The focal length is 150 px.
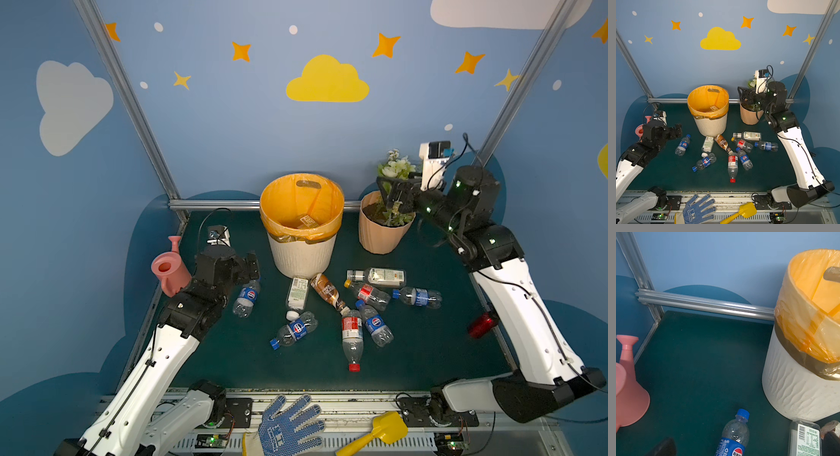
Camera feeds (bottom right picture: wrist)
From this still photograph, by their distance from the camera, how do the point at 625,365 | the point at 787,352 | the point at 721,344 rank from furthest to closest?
the point at 721,344, the point at 625,365, the point at 787,352

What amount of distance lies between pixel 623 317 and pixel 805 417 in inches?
22.40

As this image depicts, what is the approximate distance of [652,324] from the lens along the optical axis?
0.607m

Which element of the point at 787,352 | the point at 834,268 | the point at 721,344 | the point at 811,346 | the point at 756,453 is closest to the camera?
the point at 811,346

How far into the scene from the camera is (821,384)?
0.211m

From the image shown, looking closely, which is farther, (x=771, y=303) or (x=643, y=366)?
(x=771, y=303)

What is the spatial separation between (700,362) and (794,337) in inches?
12.89

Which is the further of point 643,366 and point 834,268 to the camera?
point 643,366

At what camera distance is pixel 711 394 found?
0.402 meters

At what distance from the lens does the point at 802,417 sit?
1.049ft

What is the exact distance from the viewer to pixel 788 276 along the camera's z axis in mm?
209

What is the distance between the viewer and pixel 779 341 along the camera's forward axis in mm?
253

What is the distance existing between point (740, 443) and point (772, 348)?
196 millimetres

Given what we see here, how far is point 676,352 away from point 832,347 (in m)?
0.438

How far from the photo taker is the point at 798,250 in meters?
0.391

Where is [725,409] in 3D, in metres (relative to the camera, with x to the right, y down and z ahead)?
(-0.005, 0.164, 0.378)

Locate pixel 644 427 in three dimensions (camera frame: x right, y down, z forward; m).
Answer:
(-0.193, 0.185, 0.356)

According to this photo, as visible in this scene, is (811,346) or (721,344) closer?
(811,346)

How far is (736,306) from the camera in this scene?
0.502m

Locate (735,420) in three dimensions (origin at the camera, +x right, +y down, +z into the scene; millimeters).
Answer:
(19, 166, 322)

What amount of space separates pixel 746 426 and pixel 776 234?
0.442 metres

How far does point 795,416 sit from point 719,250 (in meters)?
0.459

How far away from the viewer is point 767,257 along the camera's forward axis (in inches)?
16.43
